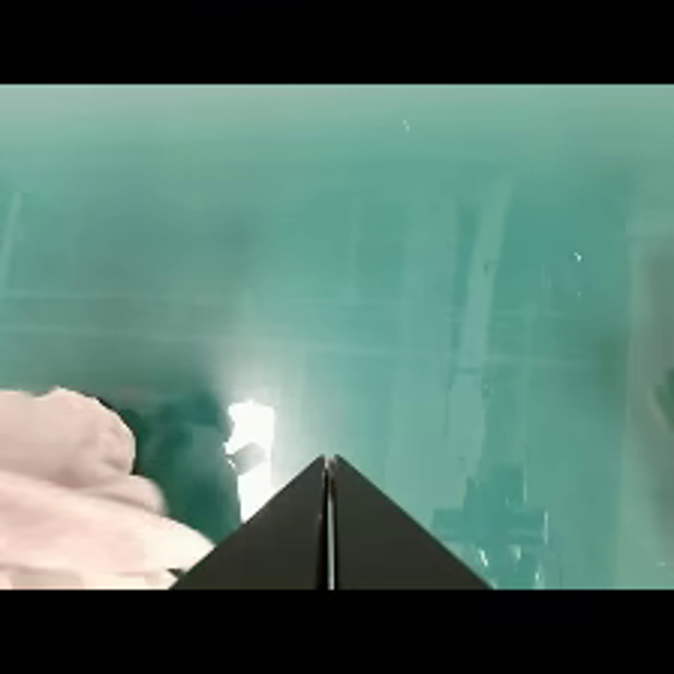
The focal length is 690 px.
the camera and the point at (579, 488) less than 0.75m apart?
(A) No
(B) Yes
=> B
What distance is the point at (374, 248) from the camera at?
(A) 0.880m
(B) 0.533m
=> B
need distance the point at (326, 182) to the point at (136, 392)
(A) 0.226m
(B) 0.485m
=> A
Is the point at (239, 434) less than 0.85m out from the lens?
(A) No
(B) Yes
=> B
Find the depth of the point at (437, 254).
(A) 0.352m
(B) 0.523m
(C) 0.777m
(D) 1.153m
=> B
